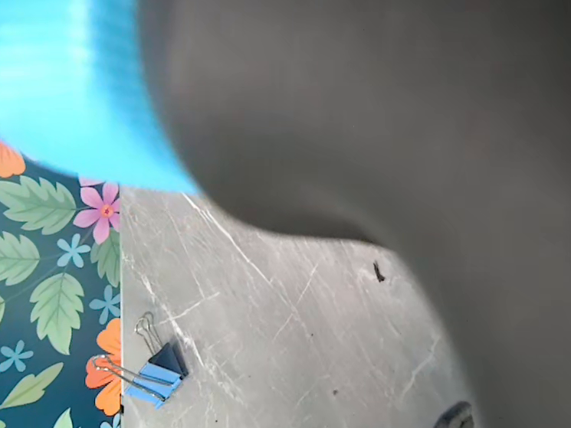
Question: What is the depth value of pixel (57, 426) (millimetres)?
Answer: Roughly 592 millimetres.

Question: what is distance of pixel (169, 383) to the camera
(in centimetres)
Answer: Approximately 46.7 centimetres.

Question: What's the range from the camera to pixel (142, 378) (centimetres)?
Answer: Close to 46.7 centimetres.

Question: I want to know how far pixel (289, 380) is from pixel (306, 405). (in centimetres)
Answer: About 2.0 centimetres, straight-line.

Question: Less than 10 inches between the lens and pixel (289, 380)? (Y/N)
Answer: N

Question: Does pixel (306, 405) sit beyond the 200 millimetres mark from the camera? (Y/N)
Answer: Y

